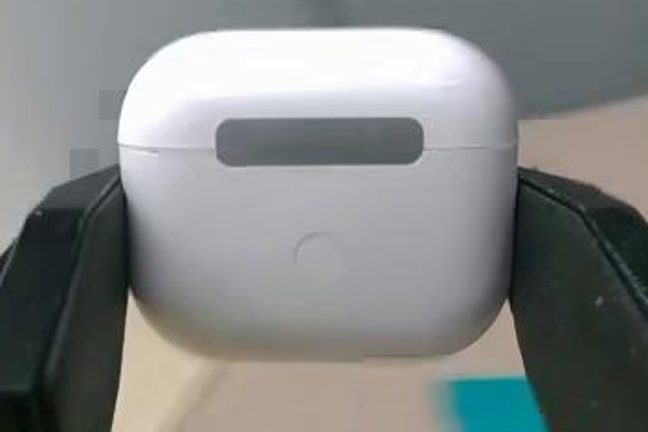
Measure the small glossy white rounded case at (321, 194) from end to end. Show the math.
True size ≈ 4.7 cm
Edge pixels: (125, 194), (513, 194)
Size in the image = 513 − 125 = 388 px
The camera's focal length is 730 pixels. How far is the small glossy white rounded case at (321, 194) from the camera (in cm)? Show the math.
Distance = focal length × true size ÷ size in the image = 730 × 4.7 ÷ 388 = 8.8 cm
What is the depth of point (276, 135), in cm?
8.6
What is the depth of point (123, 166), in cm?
9.0
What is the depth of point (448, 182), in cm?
8.4
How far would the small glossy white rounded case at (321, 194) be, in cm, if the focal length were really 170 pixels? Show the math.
Distance = focal length × true size ÷ size in the image = 170 × 4.7 ÷ 388 = 2.1 cm
